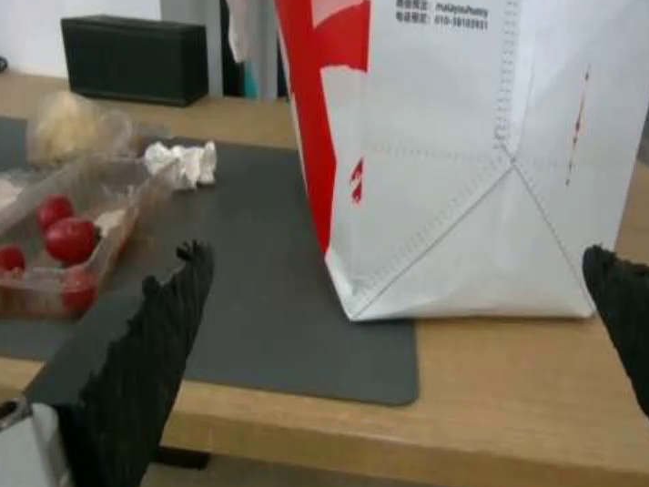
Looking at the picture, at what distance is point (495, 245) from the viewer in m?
0.301

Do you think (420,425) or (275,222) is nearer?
(420,425)

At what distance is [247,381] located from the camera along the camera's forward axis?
27.2 centimetres

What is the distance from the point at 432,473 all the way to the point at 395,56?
0.615 ft

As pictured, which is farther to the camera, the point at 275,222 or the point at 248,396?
the point at 275,222

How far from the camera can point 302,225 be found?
43.3 centimetres

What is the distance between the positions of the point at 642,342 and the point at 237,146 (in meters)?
0.569

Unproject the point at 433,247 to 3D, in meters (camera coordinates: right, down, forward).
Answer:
(0.076, 0.002, 0.301)

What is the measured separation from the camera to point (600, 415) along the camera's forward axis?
0.859 feet

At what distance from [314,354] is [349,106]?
0.405ft

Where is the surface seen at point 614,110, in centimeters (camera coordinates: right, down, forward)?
(19.5, -6.7, 28.3)

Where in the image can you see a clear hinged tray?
(43, 241)

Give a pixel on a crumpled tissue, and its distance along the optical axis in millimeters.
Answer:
[182,162], 476 millimeters

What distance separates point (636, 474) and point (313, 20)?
285mm

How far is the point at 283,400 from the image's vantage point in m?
0.264

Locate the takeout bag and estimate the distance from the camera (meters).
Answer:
[471, 113], 0.277 meters

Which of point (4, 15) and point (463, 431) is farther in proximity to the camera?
point (4, 15)

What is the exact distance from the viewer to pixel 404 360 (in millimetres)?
292

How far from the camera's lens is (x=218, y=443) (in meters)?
0.257

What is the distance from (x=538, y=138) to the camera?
0.281 metres
